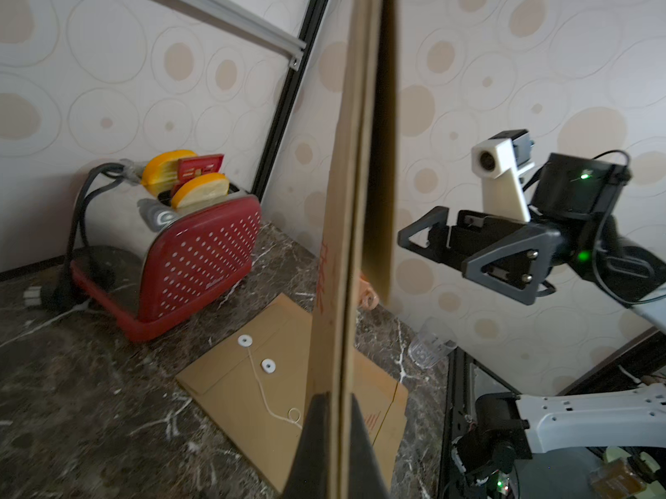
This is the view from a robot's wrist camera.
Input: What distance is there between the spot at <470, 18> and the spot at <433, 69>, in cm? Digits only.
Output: 10.3
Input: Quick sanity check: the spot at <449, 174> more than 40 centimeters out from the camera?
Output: yep
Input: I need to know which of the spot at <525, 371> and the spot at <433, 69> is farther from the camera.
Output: spot at <525, 371>
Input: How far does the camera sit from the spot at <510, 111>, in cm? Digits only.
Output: 59.5
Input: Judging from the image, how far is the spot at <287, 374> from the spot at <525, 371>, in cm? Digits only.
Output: 64.6
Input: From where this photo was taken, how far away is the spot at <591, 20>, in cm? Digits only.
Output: 51.0
